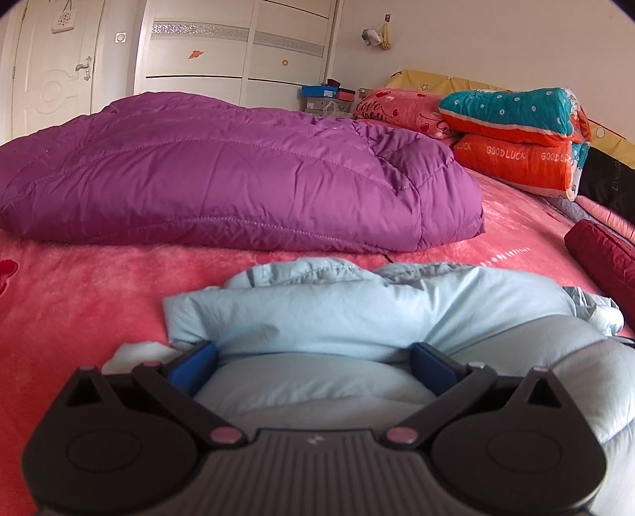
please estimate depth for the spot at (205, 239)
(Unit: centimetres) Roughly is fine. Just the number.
18
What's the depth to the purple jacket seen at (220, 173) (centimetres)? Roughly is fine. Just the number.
17
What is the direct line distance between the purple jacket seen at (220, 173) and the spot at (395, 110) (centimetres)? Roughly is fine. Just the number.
147
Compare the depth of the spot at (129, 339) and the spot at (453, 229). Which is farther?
spot at (453, 229)
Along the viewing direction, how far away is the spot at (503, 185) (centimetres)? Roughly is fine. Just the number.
94
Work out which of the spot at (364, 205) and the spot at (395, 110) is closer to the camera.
spot at (364, 205)
